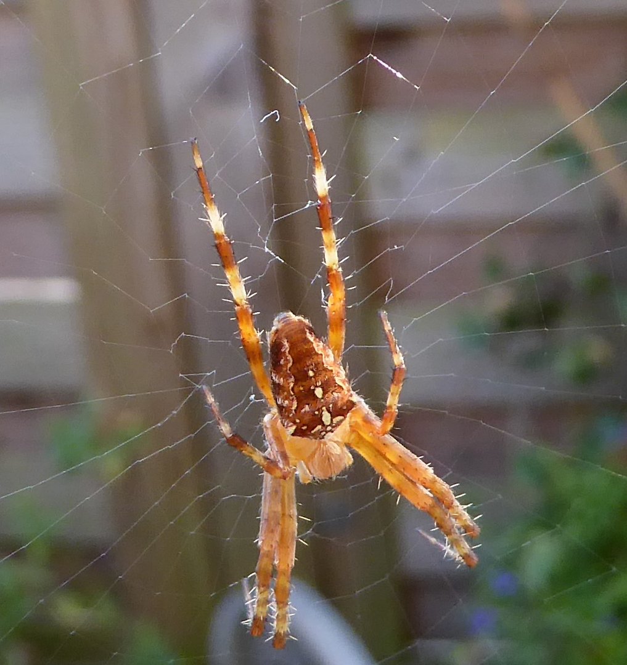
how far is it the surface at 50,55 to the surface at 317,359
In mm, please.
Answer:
28 millimetres
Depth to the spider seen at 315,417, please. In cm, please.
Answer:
7 centimetres
